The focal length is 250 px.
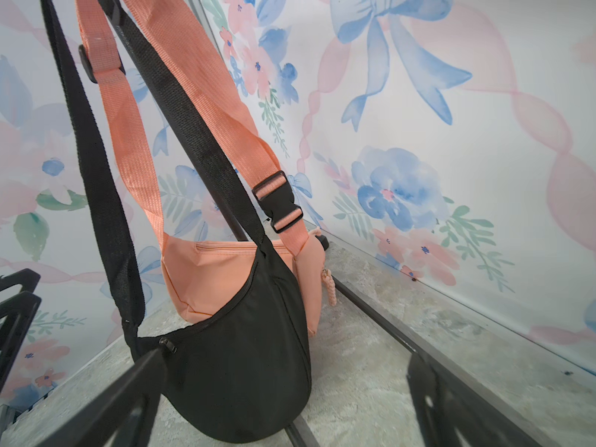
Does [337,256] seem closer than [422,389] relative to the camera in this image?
No

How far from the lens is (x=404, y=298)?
1.371ft

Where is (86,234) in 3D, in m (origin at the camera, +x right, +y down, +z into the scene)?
(-0.434, 0.022, 0.500)

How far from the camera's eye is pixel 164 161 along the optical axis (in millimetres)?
552

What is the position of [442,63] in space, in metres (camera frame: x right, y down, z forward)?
(0.142, -0.147, 0.250)

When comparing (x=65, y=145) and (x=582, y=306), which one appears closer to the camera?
(x=582, y=306)

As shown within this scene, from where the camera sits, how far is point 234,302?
360 millimetres

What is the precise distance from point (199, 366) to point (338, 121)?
1.312 feet

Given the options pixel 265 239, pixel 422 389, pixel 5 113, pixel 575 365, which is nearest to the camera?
pixel 422 389

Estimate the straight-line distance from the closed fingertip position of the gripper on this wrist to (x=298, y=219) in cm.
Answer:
22.8

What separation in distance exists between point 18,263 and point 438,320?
2.397ft

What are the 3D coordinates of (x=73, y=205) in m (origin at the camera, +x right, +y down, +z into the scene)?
(-0.435, -0.032, 0.471)

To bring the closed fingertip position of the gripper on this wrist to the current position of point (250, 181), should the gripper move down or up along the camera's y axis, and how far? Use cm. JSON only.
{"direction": "up", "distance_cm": 9.5}

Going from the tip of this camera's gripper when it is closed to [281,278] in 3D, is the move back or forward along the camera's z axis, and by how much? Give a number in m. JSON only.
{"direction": "forward", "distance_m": 0.183}

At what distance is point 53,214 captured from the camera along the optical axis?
0.455 m

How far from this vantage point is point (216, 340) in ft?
1.196

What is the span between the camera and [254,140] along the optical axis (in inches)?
10.69

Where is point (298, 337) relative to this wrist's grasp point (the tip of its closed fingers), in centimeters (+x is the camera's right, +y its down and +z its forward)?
(0.2, 7.1, 19.1)

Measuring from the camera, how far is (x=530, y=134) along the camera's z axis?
232mm

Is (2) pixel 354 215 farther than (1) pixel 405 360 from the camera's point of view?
Yes

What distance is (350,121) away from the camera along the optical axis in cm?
37.5

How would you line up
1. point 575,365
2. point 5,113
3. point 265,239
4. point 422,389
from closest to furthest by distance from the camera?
point 422,389
point 265,239
point 575,365
point 5,113

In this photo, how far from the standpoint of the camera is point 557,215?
0.249m

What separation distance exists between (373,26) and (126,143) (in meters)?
0.297

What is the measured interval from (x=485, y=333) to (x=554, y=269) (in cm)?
12.1

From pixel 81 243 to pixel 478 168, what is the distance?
683 millimetres

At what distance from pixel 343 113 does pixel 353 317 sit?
0.997ft
